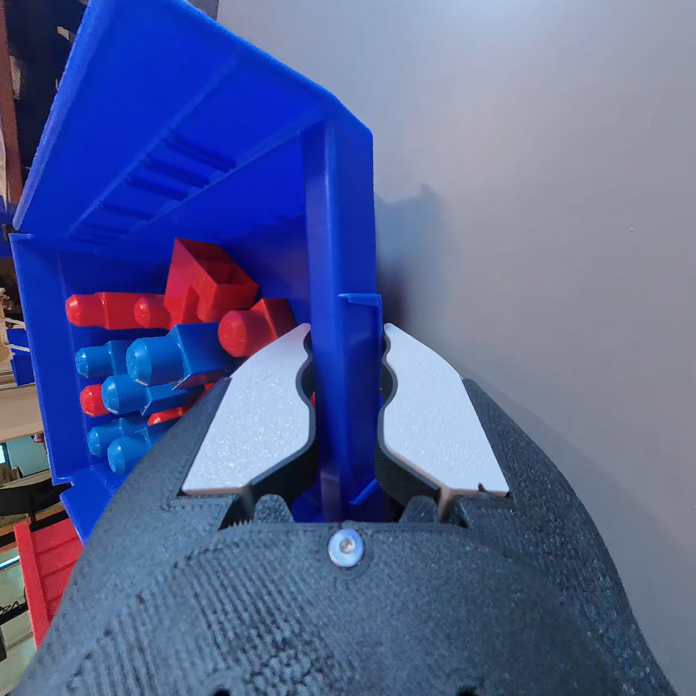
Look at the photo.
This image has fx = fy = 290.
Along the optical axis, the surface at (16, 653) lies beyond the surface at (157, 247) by 314.0 cm.
